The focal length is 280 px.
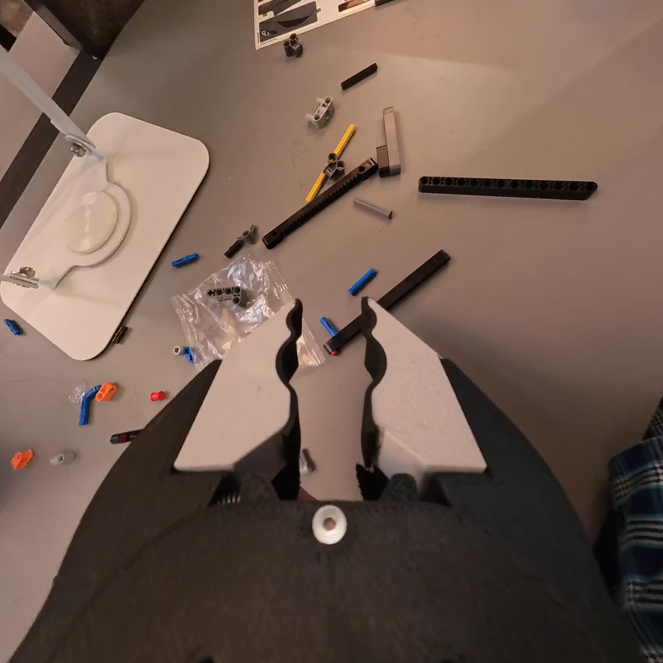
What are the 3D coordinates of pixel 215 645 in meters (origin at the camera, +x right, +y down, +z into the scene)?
(-0.016, 0.042, 0.037)

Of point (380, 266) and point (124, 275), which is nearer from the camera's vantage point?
point (380, 266)

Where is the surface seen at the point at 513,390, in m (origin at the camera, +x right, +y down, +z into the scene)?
(0.108, 0.035, 0.166)

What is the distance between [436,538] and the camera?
4.7cm

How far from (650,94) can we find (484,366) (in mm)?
202

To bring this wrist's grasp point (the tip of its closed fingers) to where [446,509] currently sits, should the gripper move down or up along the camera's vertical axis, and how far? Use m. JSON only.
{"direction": "down", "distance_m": 0.048}

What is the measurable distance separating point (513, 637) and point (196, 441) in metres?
0.067

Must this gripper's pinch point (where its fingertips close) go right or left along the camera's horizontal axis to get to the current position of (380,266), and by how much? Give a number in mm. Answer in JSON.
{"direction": "right", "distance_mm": 35}

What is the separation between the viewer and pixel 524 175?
0.186m

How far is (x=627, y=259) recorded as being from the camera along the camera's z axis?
0.163 m

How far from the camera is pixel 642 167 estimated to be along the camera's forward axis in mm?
170

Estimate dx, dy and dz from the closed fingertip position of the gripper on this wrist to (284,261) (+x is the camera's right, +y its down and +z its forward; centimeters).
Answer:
(-3.7, -3.9, 6.6)

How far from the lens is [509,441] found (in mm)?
67

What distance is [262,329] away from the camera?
0.109 metres

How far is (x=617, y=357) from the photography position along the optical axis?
15.6 centimetres

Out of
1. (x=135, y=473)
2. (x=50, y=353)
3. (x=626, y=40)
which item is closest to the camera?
(x=135, y=473)

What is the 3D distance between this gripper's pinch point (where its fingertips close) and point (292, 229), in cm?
9.7

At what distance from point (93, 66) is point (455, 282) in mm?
468

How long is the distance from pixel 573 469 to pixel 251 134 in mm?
337

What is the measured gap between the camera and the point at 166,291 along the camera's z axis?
24.0 cm

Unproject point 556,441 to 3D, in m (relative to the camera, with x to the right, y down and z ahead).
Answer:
(0.126, 0.062, 0.156)

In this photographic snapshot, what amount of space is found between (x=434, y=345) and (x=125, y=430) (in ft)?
0.814

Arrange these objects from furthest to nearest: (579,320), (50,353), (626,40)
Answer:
(50,353) → (626,40) → (579,320)

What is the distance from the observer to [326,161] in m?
0.224

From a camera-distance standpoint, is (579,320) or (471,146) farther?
(471,146)

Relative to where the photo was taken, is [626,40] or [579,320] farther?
[626,40]

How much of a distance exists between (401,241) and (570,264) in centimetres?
10.3
